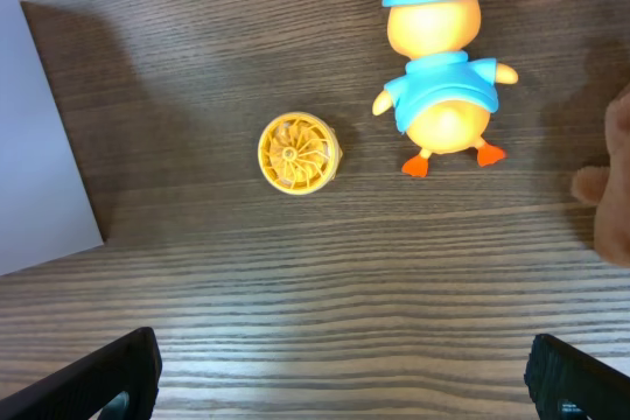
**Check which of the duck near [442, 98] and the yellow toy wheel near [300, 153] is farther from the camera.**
yellow toy wheel

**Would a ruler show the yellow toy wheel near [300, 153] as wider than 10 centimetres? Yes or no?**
No

